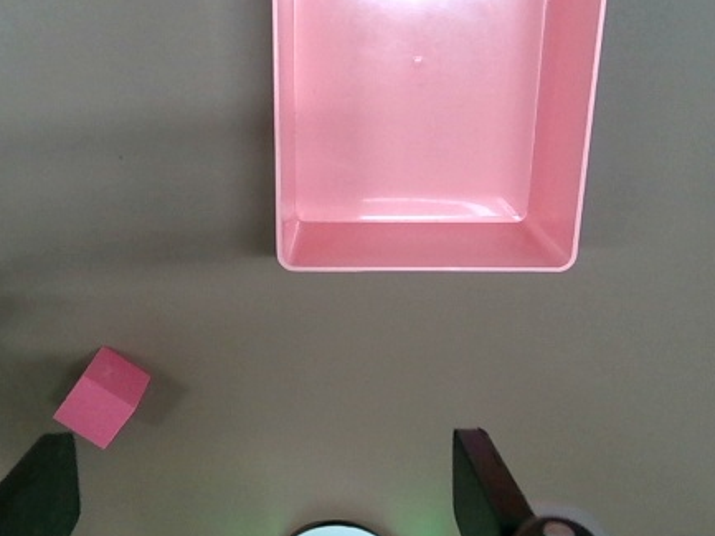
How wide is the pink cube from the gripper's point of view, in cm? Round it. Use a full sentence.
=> The real-world width of the pink cube is close to 6 cm.
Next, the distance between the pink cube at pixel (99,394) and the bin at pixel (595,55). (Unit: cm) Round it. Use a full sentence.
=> In the real scene, the pink cube and the bin are separated by 52 cm, point to point.
